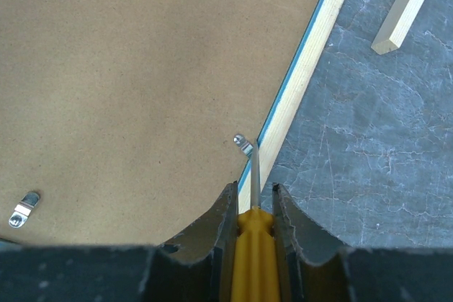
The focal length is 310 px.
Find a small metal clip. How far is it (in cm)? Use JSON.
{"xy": [29, 202], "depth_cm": 18.1}
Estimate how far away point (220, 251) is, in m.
0.07
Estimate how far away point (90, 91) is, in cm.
19.0
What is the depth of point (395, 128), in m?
0.28
